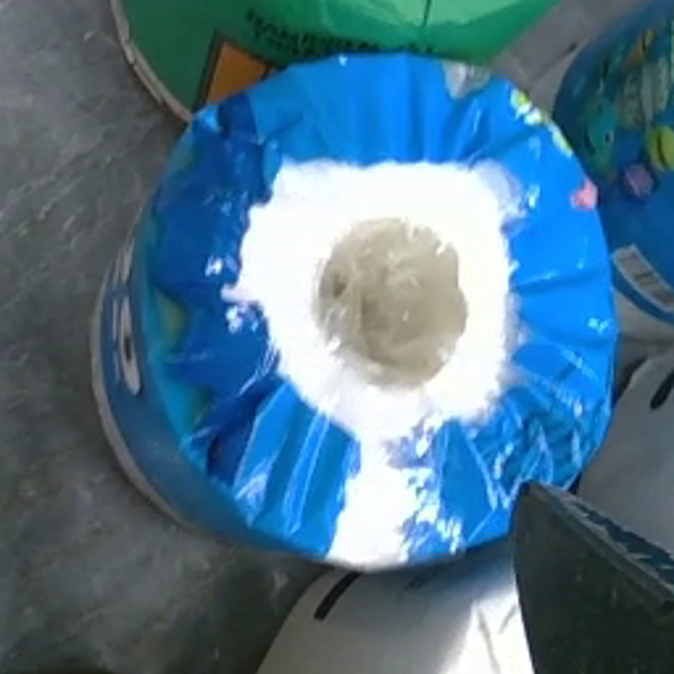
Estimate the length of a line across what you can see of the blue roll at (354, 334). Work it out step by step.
True size ≈ 10.6 cm
Endpoints: (354, 56), (354, 567)
Size in pixels = 567 - 56 = 511 px
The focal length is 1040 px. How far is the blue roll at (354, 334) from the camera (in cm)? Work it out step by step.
Depth = focal length · true size / size in pixels = 1040 · 10.6 / 511 = 21.6 cm
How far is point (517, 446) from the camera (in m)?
0.22
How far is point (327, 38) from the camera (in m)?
0.22
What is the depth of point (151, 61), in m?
0.28
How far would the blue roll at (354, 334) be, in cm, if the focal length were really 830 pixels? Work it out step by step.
Depth = focal length · true size / size in pixels = 830 · 10.6 / 511 = 17.2 cm
